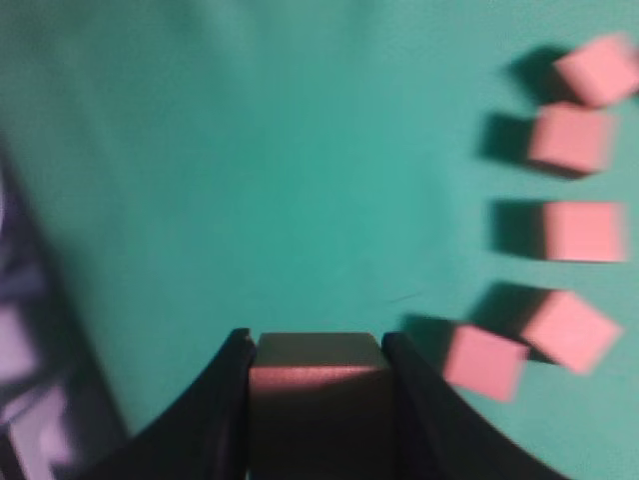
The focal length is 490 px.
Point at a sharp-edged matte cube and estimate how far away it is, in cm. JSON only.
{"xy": [600, 70], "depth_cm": 25.3}
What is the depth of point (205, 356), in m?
0.294
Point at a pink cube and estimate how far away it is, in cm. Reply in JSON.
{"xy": [484, 364], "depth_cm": 25.2}
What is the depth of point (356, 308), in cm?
28.1
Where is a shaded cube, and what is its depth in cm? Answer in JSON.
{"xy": [320, 387], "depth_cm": 9.9}
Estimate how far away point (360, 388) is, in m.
0.099
